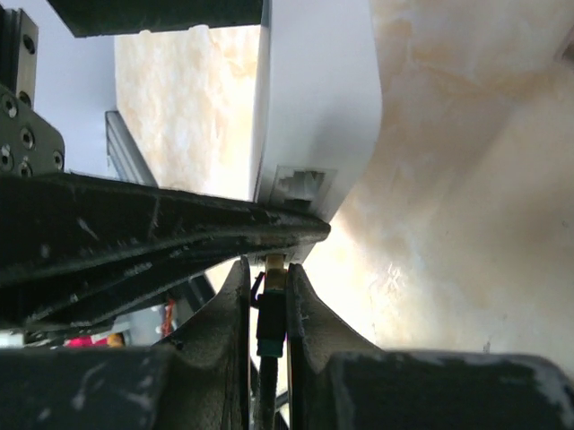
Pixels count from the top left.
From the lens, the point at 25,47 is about 4.8 inches away.
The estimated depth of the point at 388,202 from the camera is 6.1 inches.
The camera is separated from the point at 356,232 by 6.9 inches.
